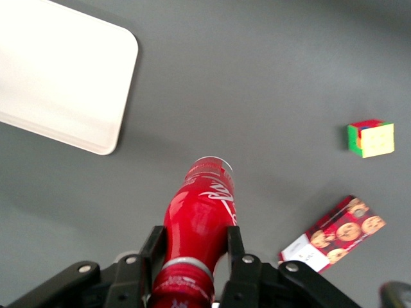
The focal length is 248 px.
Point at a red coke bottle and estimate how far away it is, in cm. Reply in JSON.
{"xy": [200, 212], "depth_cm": 15.1}
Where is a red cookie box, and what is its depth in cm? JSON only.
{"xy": [332, 234], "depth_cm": 55.9}
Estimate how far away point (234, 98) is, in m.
0.511
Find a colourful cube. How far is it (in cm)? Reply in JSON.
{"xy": [370, 138], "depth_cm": 47.2}
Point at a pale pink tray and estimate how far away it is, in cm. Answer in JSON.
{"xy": [58, 77], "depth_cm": 50.9}
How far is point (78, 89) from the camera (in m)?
0.515
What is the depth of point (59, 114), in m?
0.533
